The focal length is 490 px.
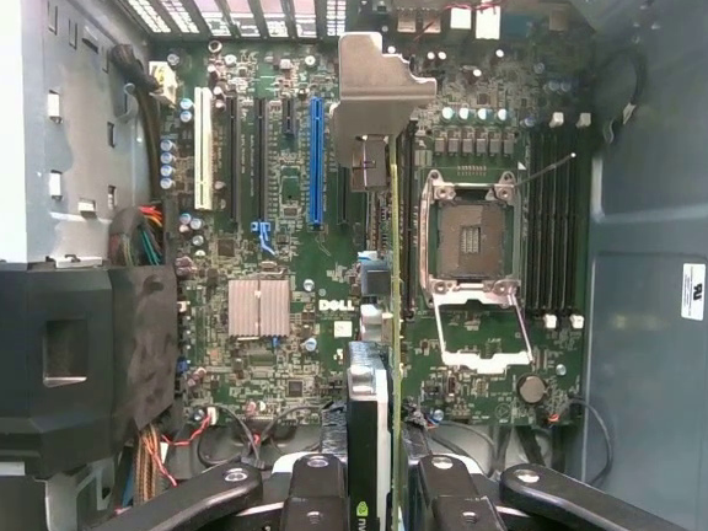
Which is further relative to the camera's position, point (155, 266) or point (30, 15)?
point (155, 266)

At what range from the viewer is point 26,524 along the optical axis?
234 millimetres

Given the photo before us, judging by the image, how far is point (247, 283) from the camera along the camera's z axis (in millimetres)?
357

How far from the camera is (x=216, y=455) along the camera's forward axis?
1.193 feet

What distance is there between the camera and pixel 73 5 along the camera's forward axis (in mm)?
253

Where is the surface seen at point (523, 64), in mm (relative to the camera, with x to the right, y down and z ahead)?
(126, -150, 365)

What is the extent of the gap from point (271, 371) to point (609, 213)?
27.5 centimetres

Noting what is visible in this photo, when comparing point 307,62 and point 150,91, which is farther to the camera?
point 307,62

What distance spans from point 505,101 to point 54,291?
1.051 ft

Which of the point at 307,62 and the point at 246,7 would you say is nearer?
the point at 246,7

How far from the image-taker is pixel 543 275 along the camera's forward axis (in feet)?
1.207

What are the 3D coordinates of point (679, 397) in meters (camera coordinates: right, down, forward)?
(0.183, 0.074, 0.270)

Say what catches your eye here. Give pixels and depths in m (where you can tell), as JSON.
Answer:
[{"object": "green motherboard", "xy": [288, 241], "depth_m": 0.362}, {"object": "CPU socket", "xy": [470, 241], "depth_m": 0.366}, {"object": "gpu", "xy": [373, 408]}]

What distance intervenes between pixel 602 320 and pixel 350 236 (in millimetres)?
193

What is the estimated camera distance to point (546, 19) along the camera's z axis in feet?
1.158

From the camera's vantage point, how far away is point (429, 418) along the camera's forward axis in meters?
0.367

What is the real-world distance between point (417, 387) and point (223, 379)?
14.8 centimetres

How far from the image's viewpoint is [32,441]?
22.0 centimetres
